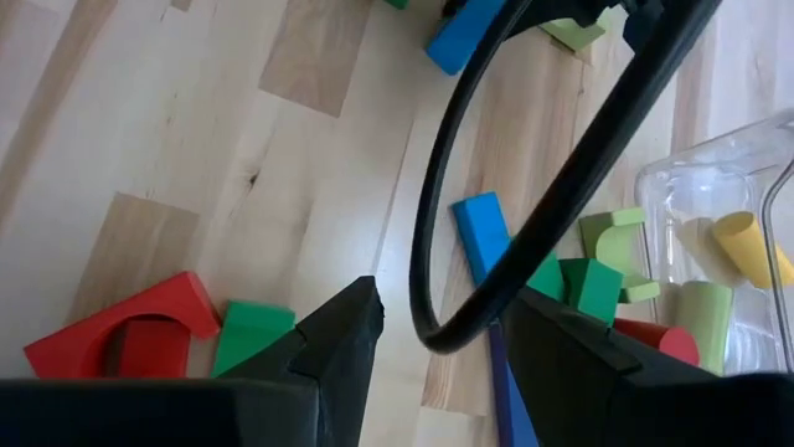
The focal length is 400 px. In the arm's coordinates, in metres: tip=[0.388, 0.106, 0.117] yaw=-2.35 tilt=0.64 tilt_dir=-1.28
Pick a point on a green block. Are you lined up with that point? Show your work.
Green block: at (254, 335)
Spot straight below the gripper: (349, 300)
Error right in the image ≈ -0.047 m
Error up in the image ≈ -0.017 m
Image right, in the arm's axes = (cos(yaw), sin(yaw)) = (cos(-2.35), sin(-2.35)) = (-0.703, -0.711)
Image up, in the arm's axes = (-sin(yaw), cos(yaw)) = (0.711, -0.703)
Move = error right * image right + error up * image up = -0.047 * (-0.703, -0.711) + (-0.017) * (0.711, -0.703) = (0.021, 0.045) m
New position = tip + move = (0.388, 0.106) + (0.021, 0.045) = (0.409, 0.151) m
Length of the move = sqrt(0.021^2 + 0.045^2) = 0.050 m
Lined up (within 0.02 m)? 0.050 >= 0.02, so no
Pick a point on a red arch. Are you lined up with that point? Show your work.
Red arch: at (118, 335)
Spot straight below the gripper: (349, 300)
Error right in the image ≈ -0.102 m
Error up in the image ≈ -0.016 m
Image right, in the arm's axes = (cos(yaw), sin(yaw)) = (cos(-2.35), sin(-2.35)) = (-0.703, -0.711)
Image up, in the arm's axes = (-sin(yaw), cos(yaw)) = (0.711, -0.703)
Move = error right * image right + error up * image up = -0.102 * (-0.703, -0.711) + (-0.016) * (0.711, -0.703) = (0.060, 0.084) m
New position = tip + move = (0.388, 0.106) + (0.060, 0.084) = (0.448, 0.190) m
Length of the move = sqrt(0.060^2 + 0.084^2) = 0.103 m
Lined up (within 0.02 m)? 0.103 >= 0.02, so no
